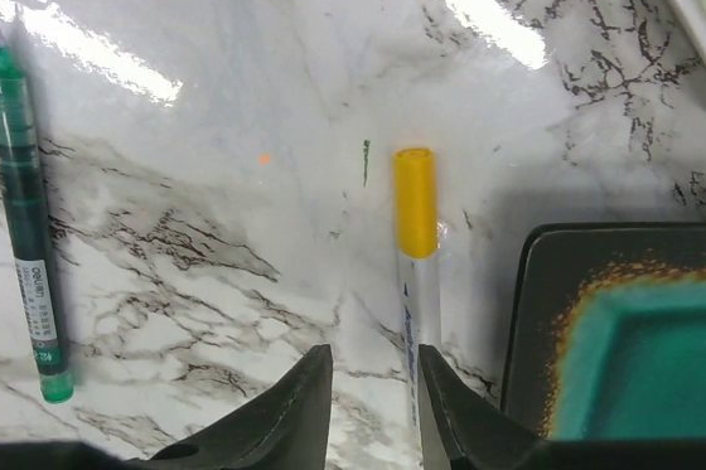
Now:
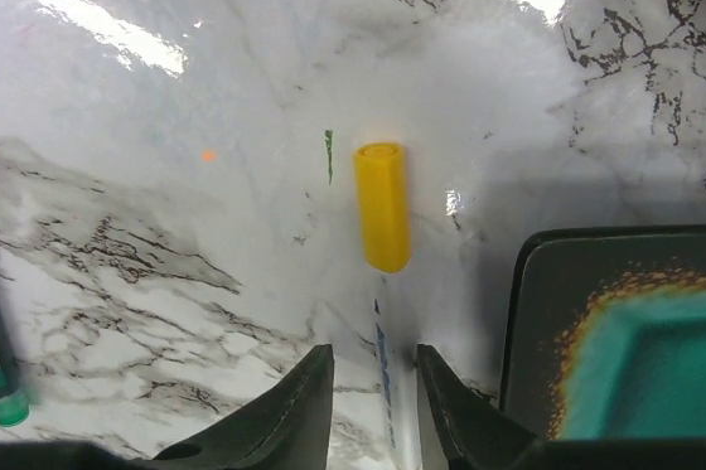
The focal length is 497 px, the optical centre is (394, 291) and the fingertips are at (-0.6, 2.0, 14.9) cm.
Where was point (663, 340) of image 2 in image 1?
[642, 329]
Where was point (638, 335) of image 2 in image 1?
[620, 323]
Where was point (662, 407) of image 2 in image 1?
[641, 393]
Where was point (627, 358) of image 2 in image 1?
[611, 345]
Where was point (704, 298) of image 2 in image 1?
[674, 288]
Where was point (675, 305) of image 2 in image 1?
[650, 295]
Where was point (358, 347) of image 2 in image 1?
[377, 333]
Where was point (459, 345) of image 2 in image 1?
[469, 331]
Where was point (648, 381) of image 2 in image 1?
[629, 366]
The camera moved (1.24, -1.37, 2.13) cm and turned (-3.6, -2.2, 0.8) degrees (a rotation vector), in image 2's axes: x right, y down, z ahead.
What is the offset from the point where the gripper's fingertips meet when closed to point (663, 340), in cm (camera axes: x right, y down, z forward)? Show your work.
Same point in image 1: (642, 329)
Lens distortion: small
Without the rotation = (642, 329) rotated by (3.6, 2.2, -0.8) degrees = (666, 294)
Parallax in y = 294 - 340 = -46 px
Pixels from centre = 294 - 291 = 3 px
Depth = (focal length * move down - pixels from centre * move ahead) / parallax = (497 * (-1.37) - 3 * 2.13) / (-46) = (-680.89 - 6.39) / (-46) = -687.28 / (-46) = 14.9 cm
Right of the camera = (x - centre x) * depth / focal length = (663 - 394) * 14.9 / 497 = 8.1 cm
Down from the camera = (y - centre y) * depth / focal length = (340 - 291) * 14.9 / 497 = 1.5 cm
Offset = (right, down, depth) - fingertips = (8.1, 1.5, 14.9) - (-0.6, 2.0, 14.9) = (8.7, -0.5, 0.0) cm
Between the fingers? no
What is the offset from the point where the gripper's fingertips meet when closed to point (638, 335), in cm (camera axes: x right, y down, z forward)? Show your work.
Same point in image 1: (620, 323)
Lens distortion: small
Without the rotation = (620, 323) rotated by (3.6, 2.2, -0.8) degrees = (643, 289)
Parallax in y = 289 - 335 = -46 px
Pixels from centre = 289 - 291 = -2 px
Depth = (focal length * move down - pixels from centre * move ahead) / parallax = (497 * (-1.37) - (-2) * 2.13) / (-46) = (-680.89 - (-4.26)) / (-46) = -676.63 / (-46) = 14.7 cm
Right of the camera = (x - centre x) * depth / focal length = (638 - 394) * 14.7 / 497 = 7.2 cm
Down from the camera = (y - centre y) * depth / focal length = (335 - 291) * 14.7 / 497 = 1.3 cm
Offset = (right, down, depth) - fingertips = (7.2, 1.3, 14.7) - (-0.6, 2.0, 14.9) = (7.8, -0.7, -0.2) cm
Between the fingers? no
